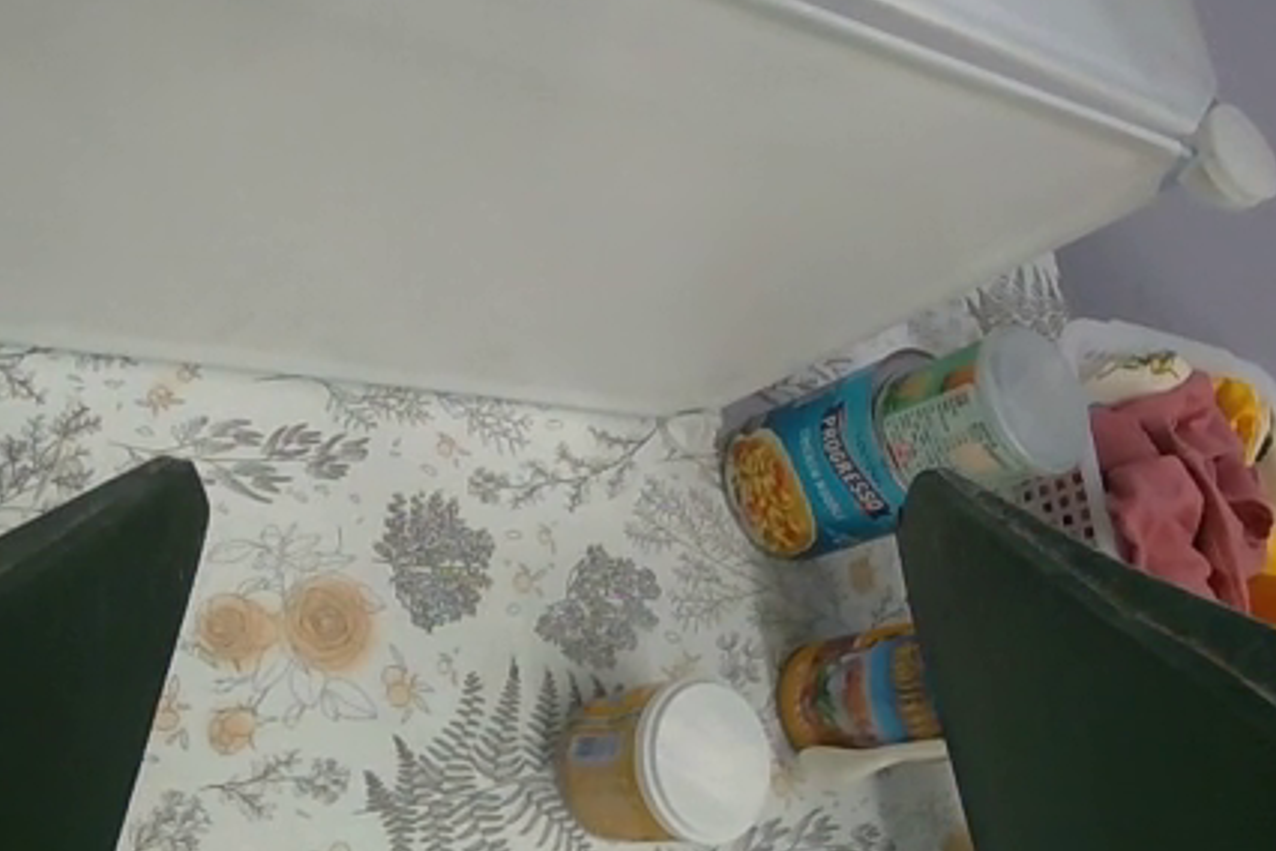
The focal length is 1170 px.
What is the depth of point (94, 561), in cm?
11.9
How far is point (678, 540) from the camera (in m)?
0.60
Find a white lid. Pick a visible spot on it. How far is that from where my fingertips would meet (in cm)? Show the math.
Where the fingertips would meet: at (537, 497), depth: about 14.9 cm
White lid: at (702, 741), depth: about 47.6 cm
Ahead = object depth - fingertip depth = 47.6 - 14.9 = 32.7 cm
Right of the fingertips: about 5.9 cm
Down from the fingertips: about 14.1 cm
Distance = sqrt(ahead^2 + right^2 + down^2) = sqrt(32.7^2 + 5.9^2 + 14.1^2) = 36.1 cm
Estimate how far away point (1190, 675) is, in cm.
8.4
